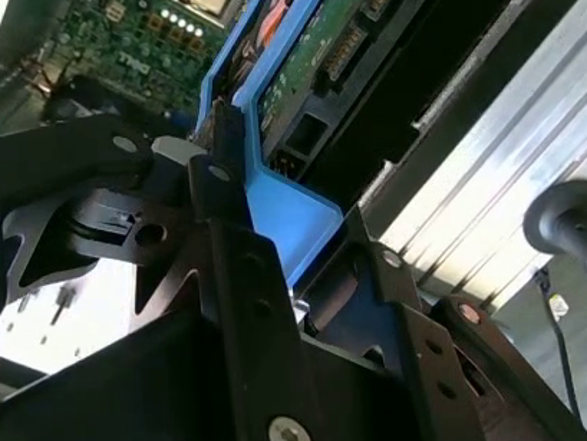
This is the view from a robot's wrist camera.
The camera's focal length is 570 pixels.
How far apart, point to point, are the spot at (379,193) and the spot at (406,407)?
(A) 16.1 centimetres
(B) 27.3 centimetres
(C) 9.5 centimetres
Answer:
(B)
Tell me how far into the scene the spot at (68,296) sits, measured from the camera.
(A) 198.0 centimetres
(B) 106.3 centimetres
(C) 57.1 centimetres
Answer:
(C)
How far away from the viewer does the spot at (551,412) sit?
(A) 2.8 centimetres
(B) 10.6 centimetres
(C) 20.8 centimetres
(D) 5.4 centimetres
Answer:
(B)
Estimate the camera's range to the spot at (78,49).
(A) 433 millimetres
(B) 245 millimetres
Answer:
(A)
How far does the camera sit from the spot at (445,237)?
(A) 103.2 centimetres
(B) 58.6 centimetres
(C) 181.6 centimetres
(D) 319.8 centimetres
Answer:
(B)
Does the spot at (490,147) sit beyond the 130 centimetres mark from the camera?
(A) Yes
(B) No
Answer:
(B)
